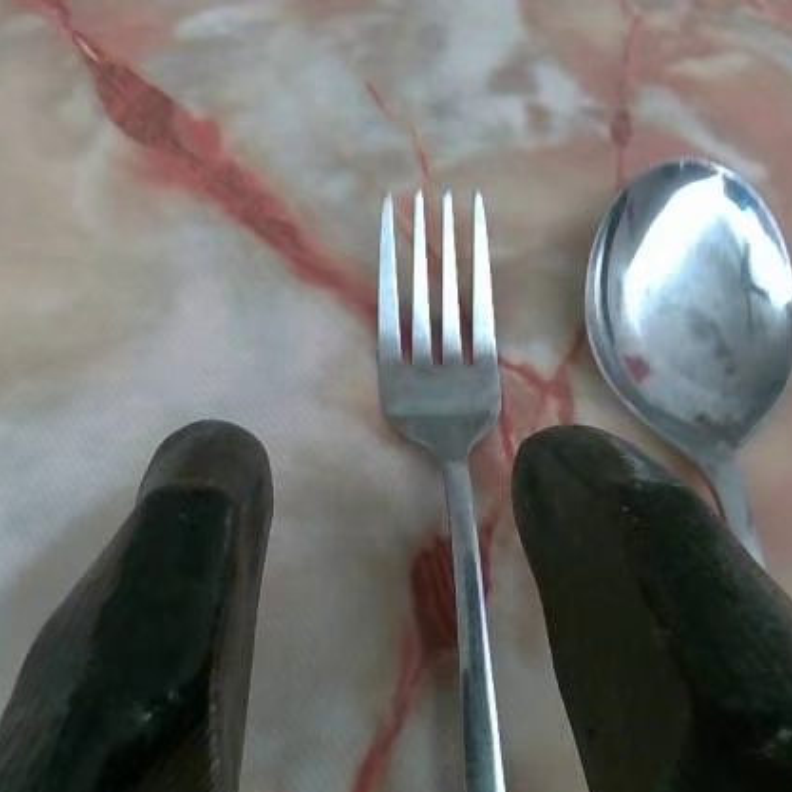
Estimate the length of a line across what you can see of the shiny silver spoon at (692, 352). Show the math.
True span ≈ 3.6 cm
Edges: (589, 336), (790, 369)
Span in pixels = sqrt((790 - 589)^2 + (369 - 336)^2) = 204 px
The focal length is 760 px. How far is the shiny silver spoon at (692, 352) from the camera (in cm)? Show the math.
Distance = focal length * true span / span in pixels = 760 * 3.6 / 204 = 13.4 cm
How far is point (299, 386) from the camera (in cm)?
14.9
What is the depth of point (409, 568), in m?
0.13
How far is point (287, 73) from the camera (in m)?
0.19
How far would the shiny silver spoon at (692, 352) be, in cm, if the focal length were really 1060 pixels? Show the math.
Distance = focal length * true span / span in pixels = 1060 * 3.6 / 204 = 18.7 cm
